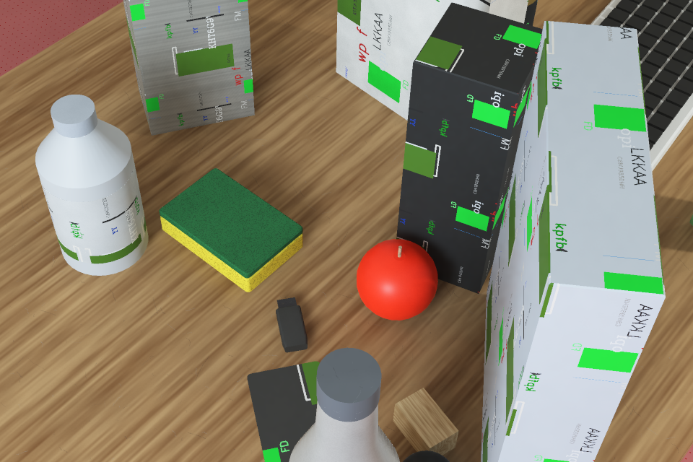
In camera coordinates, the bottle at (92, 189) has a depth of 726 millimeters.
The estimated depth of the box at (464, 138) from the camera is 685 millimeters.
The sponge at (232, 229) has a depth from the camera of 801 millimeters.
